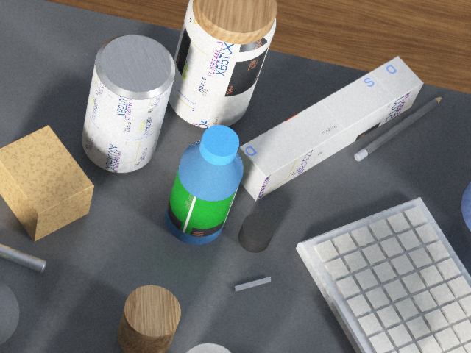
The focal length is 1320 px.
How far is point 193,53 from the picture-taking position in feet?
3.691

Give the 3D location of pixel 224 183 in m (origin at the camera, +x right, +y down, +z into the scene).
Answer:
(-0.009, 0.006, 1.066)

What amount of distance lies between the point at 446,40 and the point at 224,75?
147.7cm

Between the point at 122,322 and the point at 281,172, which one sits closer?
the point at 122,322

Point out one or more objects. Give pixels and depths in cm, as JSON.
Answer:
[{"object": "can", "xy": [126, 102], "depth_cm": 106.8}, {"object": "cylinder", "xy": [149, 321], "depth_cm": 104.1}]

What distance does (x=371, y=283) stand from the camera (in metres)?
1.134

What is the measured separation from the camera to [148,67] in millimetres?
1078

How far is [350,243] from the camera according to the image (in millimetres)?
1152

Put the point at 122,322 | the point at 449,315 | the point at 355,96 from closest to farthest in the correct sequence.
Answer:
the point at 122,322 → the point at 449,315 → the point at 355,96

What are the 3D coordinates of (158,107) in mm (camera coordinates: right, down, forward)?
(-64, -57, 1090)

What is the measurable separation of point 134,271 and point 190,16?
0.722 feet

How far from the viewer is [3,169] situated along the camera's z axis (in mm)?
1093

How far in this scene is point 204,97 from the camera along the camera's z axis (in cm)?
116.1

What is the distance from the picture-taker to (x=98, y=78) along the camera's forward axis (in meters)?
1.069

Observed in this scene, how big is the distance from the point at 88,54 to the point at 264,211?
22.4 cm

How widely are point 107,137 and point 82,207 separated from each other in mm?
62

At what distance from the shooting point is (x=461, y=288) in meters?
1.150

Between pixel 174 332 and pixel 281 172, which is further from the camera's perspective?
pixel 281 172
